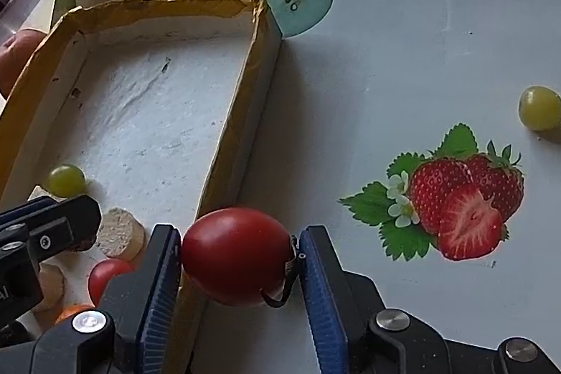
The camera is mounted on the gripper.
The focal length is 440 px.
**Question:** Would a person carrying the green grape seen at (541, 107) over to the small brown round fruit seen at (16, 52) have to move it toward the right or the left side of the photo?
**Answer:** left

**Question:** Check this for me: is the red cherry tomato seen at (234, 253) wider than 0.55 inches? (yes/no)
**Answer:** Yes.

**Question:** To get to the red cherry tomato seen at (234, 253), must the small brown round fruit seen at (16, 52) move right or left in the picture?
**Answer:** right

**Question:** to bring the small brown round fruit seen at (16, 52) to the red cherry tomato seen at (234, 253), closer to camera or farther from camera?
**Answer:** closer

